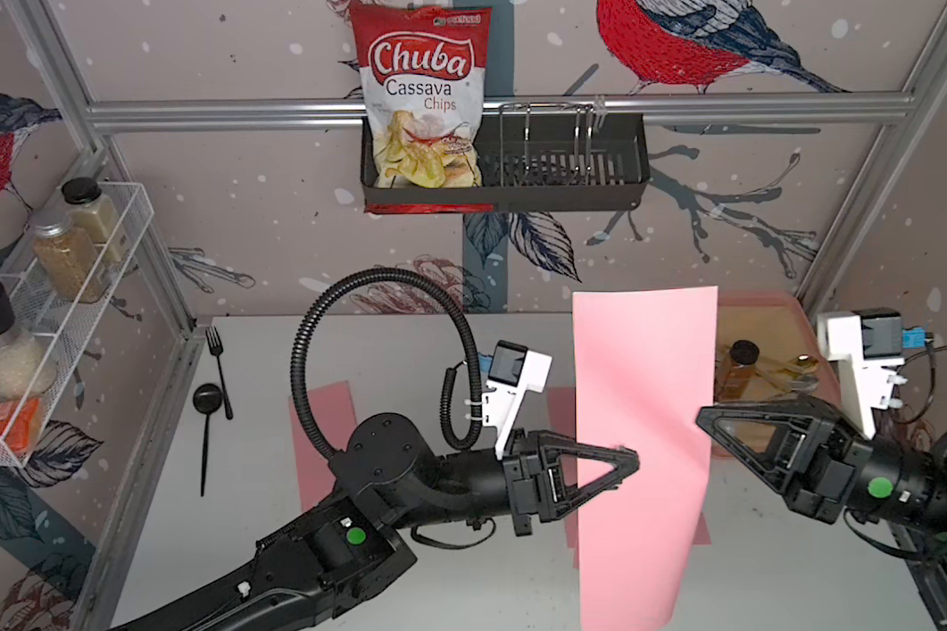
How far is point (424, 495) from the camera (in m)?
0.499
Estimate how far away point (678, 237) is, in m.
1.180
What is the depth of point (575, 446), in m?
0.518
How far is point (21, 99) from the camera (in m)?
0.841
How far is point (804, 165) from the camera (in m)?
1.066
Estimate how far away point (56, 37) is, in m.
0.858
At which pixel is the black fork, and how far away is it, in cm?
(217, 347), 118.9 cm
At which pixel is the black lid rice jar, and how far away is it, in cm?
(15, 366), 68.9 cm
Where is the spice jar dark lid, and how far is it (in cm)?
(95, 219), 82.3 cm
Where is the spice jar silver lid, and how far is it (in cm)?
(69, 257), 76.6 cm
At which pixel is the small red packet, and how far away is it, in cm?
(17, 426), 66.5 cm
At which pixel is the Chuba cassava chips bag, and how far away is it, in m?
(423, 70), 0.831 m
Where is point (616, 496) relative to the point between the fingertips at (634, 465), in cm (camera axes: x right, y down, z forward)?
-1.3, 2.6, 0.4
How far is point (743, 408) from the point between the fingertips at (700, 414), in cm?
3.1
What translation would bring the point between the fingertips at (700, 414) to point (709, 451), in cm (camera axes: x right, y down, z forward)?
1.1, 2.9, 1.0
